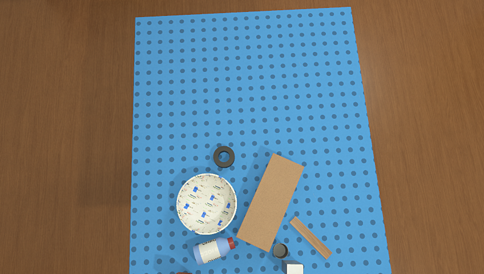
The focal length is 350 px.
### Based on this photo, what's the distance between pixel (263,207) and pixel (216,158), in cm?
19.0cm

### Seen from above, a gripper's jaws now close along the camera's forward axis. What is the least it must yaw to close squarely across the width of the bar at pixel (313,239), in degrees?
45°

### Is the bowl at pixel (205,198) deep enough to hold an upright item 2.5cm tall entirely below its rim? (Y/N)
Y

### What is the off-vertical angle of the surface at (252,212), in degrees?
90°

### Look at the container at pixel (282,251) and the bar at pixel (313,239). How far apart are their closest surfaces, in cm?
5.2cm

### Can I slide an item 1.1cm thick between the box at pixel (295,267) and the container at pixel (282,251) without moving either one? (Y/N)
N

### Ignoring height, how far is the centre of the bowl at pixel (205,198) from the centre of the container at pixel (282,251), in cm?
22.2cm

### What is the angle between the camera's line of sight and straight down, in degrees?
15°

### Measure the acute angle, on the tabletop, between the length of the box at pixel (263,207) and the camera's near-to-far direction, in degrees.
25°

